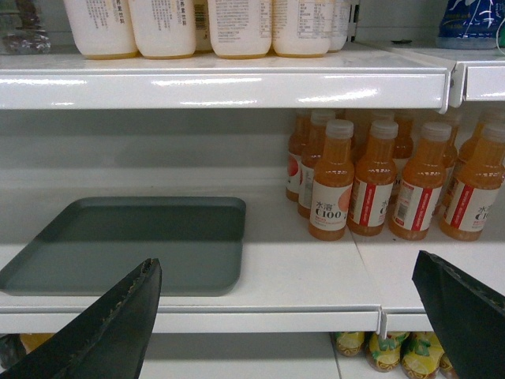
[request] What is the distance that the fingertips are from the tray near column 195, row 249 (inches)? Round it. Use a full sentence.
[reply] From the fingertips, the distance to the tray near column 195, row 249 comes to 17 in.
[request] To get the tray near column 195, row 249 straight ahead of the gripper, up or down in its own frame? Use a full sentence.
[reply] In the gripper's own frame, the vertical direction toward the tray near column 195, row 249 is down.
